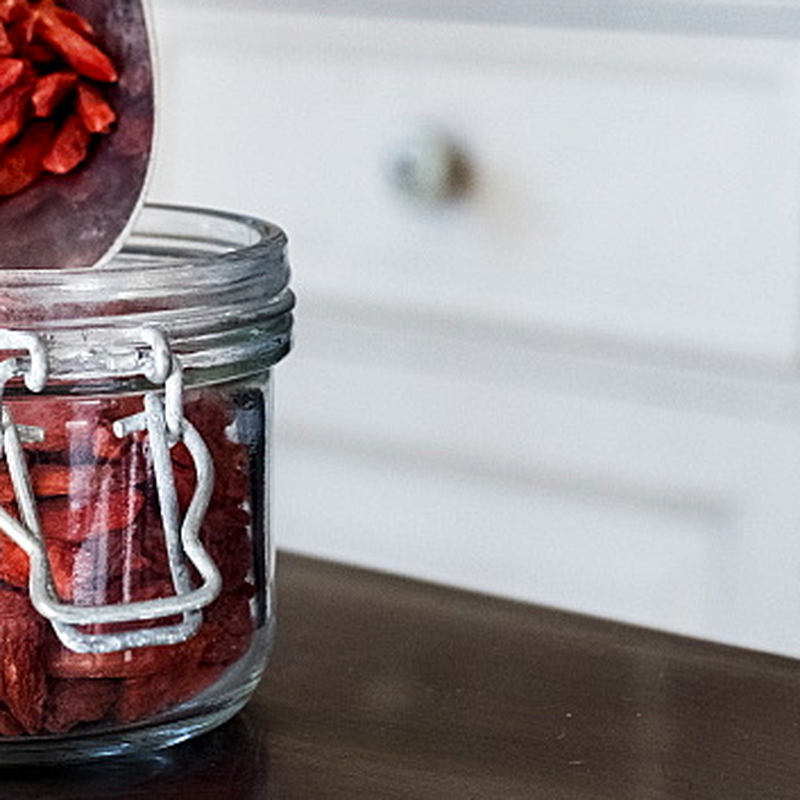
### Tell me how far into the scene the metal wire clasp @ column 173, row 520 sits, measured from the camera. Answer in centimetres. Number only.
62.0

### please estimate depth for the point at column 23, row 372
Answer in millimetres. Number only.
616

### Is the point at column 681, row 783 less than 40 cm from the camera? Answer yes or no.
no

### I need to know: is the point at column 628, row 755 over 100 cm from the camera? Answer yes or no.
no

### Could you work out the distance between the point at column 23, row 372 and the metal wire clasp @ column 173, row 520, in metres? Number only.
0.032

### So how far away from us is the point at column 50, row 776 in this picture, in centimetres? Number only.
62.3

